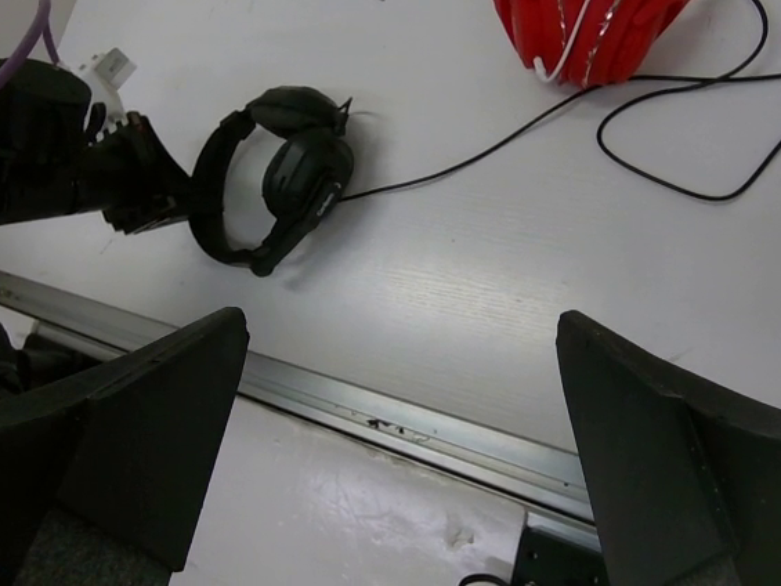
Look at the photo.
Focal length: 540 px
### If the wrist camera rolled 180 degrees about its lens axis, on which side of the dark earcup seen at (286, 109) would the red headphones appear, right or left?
left

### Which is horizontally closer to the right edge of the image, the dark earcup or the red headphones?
the red headphones

